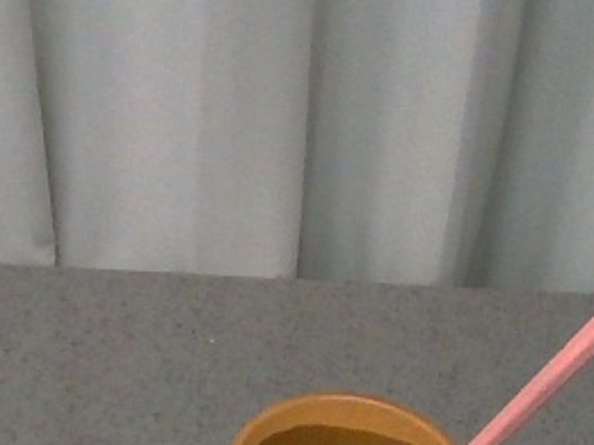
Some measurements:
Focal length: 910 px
nearest pick (the spot at pixel <108, 425>, the spot at pixel <501, 149>)	spot at pixel <108, 425>
the spot at pixel <81, 167> to the spot at pixel <108, 425> dist (centimeters)	20.2
the spot at pixel <464, 81> depth (centimeters)	58.9
the spot at pixel <81, 167> distance from viewpoint (centimeters)	62.4
distance camera to the spot at pixel <94, 165> (centimeters)	62.1
the spot at pixel <94, 165> to the spot at pixel <464, 81> dist (centimeters)	25.1
the spot at pixel <364, 423> z distance from camera (centimeters)	34.2
